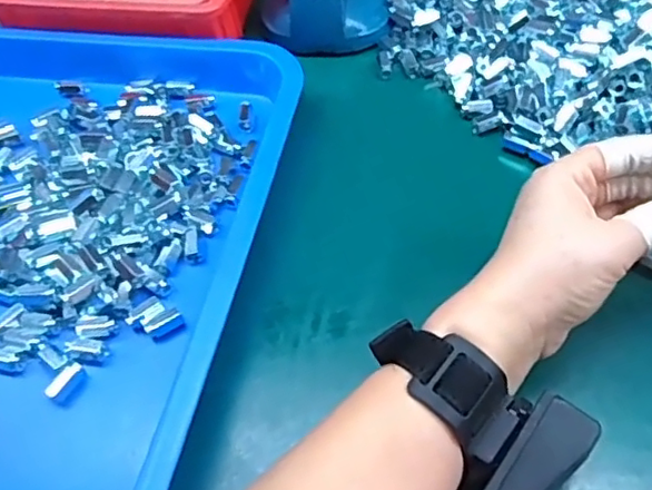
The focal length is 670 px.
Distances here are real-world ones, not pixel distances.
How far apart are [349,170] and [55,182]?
0.634 ft

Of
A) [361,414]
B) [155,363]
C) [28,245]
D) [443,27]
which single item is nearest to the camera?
[361,414]

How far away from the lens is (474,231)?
41.4 cm

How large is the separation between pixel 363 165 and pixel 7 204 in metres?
0.238

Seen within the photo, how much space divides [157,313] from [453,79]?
261 millimetres

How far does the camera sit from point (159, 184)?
1.441 feet

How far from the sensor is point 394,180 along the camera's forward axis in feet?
1.477

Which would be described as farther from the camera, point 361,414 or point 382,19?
point 382,19

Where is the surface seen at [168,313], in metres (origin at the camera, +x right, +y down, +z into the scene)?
(-0.090, 0.040, 0.395)

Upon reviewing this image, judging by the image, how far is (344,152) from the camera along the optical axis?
0.468 meters

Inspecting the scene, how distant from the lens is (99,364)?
38.2 centimetres

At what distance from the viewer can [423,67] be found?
497 millimetres

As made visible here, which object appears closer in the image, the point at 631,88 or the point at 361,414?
the point at 361,414

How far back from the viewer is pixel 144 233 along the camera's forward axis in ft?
1.372

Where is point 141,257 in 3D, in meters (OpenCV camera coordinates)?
(-0.110, 0.007, 0.409)

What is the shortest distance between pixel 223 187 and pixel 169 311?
0.093 metres

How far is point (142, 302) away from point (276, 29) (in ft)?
0.815

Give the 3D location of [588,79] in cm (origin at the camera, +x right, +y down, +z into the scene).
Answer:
(17.8, -11.2, 43.8)

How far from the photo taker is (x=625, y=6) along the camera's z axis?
0.444m

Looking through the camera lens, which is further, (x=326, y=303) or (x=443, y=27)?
(x=443, y=27)

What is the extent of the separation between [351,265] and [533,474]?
169mm

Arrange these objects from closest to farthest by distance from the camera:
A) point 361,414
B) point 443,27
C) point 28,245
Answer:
point 361,414 < point 28,245 < point 443,27

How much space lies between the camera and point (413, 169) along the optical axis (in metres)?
0.454
